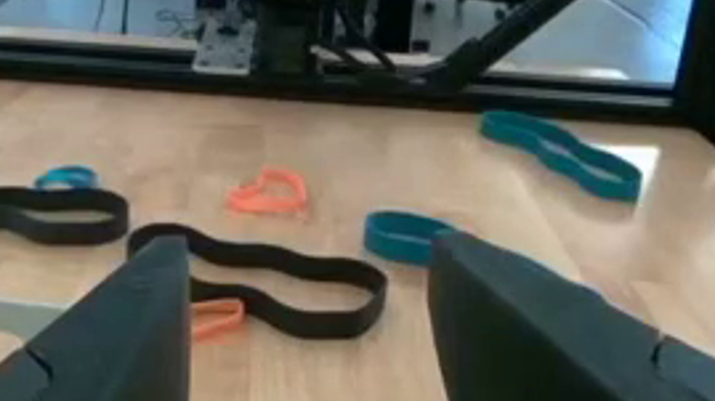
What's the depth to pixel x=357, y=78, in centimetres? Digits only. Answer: 76.8
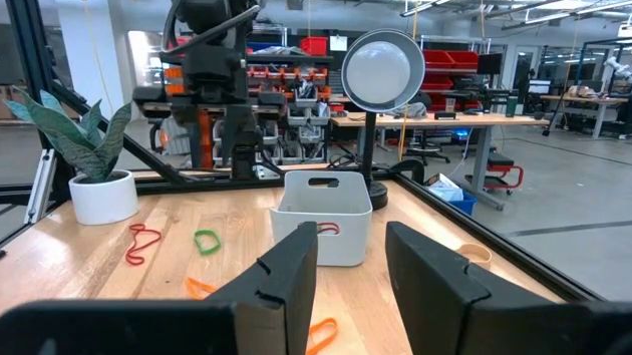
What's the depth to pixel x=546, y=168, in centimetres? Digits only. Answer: 397.3
